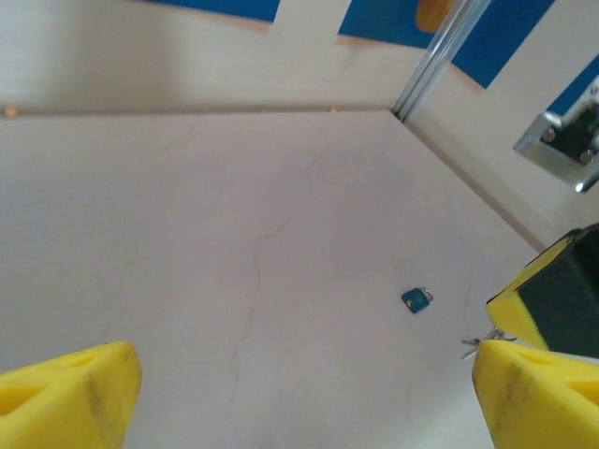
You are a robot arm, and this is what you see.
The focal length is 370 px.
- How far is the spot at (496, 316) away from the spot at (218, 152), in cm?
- Approximately 37.4 centimetres.
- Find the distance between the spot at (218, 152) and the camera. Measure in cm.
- Approximately 47.9 centimetres.
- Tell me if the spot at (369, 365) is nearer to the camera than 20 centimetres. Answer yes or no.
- No.
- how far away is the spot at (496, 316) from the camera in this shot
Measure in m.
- Approximately 0.220 metres.
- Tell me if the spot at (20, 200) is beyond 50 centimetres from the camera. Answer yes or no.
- No.
